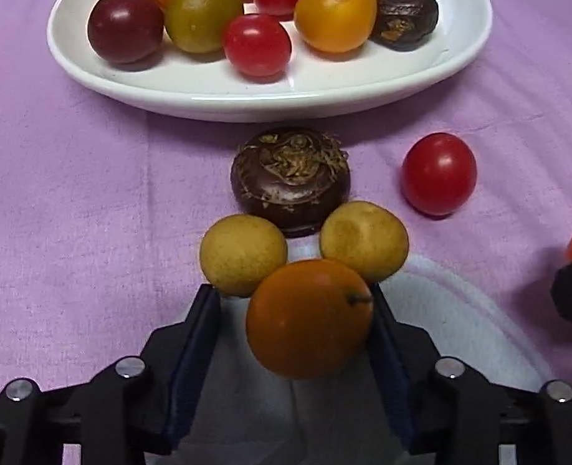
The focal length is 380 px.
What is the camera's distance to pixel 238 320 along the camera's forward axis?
12.3 cm

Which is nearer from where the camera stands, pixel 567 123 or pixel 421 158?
pixel 421 158

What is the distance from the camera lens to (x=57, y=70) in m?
0.180

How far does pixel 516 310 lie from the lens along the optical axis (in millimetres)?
122

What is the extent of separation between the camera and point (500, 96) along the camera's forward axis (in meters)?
0.172

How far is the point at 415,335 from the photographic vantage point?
0.298ft

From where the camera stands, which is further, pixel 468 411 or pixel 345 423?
pixel 345 423

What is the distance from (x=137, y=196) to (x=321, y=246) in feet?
0.245

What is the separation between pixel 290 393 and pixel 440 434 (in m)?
0.056

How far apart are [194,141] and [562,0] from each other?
333 millimetres

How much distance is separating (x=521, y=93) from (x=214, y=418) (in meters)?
0.213

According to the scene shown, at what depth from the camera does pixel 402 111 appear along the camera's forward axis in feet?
0.537

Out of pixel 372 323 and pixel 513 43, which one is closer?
pixel 372 323

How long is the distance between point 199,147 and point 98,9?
0.283ft

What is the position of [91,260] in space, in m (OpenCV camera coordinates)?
(-0.073, 0.012, 0.130)

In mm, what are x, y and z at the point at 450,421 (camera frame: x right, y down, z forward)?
(33, 39, 65)

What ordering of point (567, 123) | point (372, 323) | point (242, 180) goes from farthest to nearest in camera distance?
point (567, 123) → point (242, 180) → point (372, 323)

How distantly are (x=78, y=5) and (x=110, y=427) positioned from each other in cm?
22.4

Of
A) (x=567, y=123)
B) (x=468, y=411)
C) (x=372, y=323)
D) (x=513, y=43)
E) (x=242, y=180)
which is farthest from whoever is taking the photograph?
(x=513, y=43)

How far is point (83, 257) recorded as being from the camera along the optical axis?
130 millimetres

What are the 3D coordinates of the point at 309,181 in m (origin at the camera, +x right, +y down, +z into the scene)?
(0.008, -0.016, 0.123)

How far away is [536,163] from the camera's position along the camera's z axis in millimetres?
153

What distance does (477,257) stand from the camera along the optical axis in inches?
5.19
